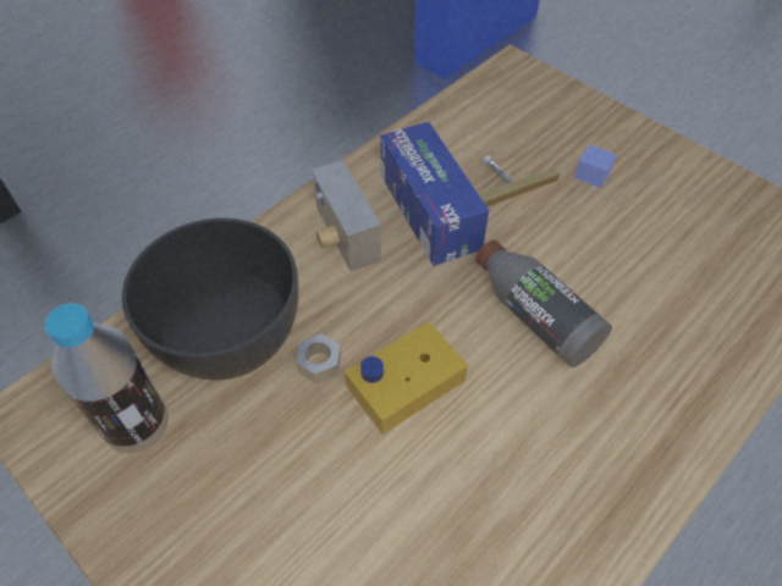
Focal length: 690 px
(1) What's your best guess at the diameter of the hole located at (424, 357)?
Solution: 10 millimetres
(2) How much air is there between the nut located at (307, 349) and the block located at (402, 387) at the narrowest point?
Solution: 14 millimetres
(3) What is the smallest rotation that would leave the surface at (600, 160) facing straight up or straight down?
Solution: 1°
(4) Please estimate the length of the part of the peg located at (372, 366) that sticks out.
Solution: 12 millimetres
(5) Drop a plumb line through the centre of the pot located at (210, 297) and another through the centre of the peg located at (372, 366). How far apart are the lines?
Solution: 164 millimetres
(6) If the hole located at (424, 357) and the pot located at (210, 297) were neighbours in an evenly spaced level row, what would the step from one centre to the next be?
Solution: 204 millimetres
